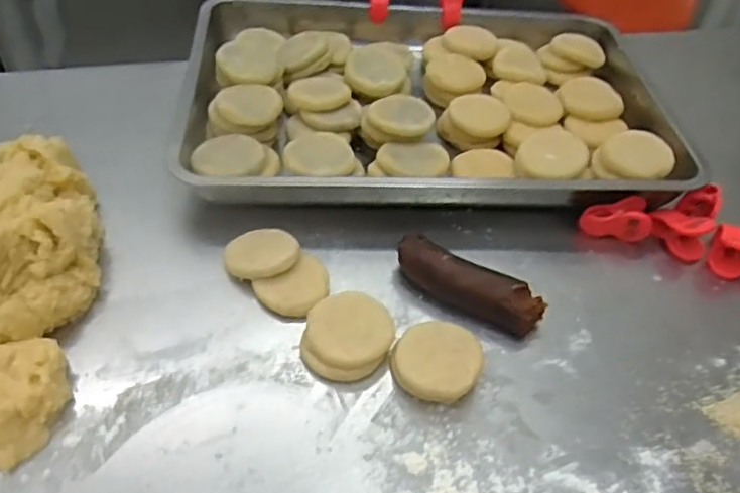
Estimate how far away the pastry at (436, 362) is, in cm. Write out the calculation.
Endpoints: (389, 363), (483, 363)
True size ≈ 6.9 cm
Size in pixels = 483 - 389 = 94 px
Focal length ≈ 620 px
Depth = focal length * true size / size in pixels = 620 * 6.9 / 94 = 45.5 cm
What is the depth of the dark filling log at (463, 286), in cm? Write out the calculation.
Endpoints: (397, 250), (544, 316)
True size ≈ 13.0 cm
Size in pixels = sqrt((544 - 397)^2 + (316 - 250)^2) = 161 px
Depth = focal length * true size / size in pixels = 620 * 13.0 / 161 = 50.1 cm
